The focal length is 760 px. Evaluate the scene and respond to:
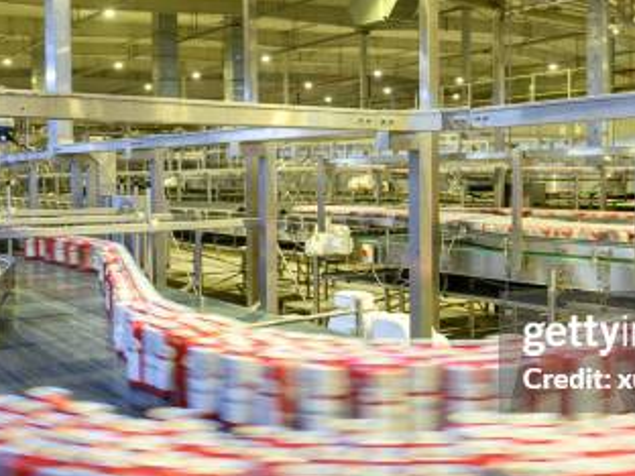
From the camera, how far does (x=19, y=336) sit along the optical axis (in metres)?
3.05

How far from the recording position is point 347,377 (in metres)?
1.55

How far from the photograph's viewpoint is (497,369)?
1.55m

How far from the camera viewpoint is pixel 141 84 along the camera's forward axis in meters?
17.5

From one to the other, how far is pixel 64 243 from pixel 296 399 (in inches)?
172

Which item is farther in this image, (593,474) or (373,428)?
(373,428)

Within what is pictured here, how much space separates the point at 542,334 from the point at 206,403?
0.75 metres

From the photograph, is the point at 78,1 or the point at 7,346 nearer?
the point at 7,346

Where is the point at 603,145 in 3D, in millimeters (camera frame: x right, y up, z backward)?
(1560, 505, -4004)

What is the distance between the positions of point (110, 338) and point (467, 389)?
66.4 inches

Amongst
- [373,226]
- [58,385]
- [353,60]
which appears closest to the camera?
[58,385]

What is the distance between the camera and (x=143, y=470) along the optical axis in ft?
3.97

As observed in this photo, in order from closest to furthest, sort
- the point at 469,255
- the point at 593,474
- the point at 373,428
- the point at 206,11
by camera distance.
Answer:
the point at 593,474 → the point at 373,428 → the point at 469,255 → the point at 206,11

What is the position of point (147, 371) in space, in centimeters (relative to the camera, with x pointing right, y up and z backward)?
(-44, -35, -204)

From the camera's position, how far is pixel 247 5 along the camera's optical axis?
4.22 metres

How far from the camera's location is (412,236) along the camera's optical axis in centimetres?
310

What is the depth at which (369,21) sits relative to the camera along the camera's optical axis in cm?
842

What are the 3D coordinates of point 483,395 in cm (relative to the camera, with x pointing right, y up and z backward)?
(34, -32, -154)

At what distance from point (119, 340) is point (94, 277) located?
2547 mm

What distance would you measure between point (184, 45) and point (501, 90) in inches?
388

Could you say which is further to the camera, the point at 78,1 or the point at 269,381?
the point at 78,1

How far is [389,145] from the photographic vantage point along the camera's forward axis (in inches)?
110

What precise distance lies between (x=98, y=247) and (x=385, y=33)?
26.8 ft
